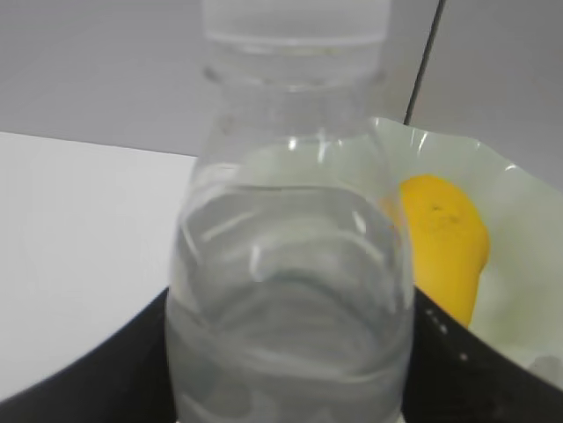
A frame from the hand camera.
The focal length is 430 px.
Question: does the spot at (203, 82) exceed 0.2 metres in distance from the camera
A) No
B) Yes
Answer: B) Yes

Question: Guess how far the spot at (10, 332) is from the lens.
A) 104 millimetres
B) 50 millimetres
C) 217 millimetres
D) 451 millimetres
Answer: C) 217 millimetres

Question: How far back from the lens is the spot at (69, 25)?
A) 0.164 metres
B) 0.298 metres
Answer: B) 0.298 metres

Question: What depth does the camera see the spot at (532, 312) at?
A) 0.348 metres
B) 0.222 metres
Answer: B) 0.222 metres

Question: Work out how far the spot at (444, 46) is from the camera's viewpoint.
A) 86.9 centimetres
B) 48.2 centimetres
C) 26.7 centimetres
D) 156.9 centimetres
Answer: C) 26.7 centimetres

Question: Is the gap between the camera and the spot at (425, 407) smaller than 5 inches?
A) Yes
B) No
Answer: A) Yes

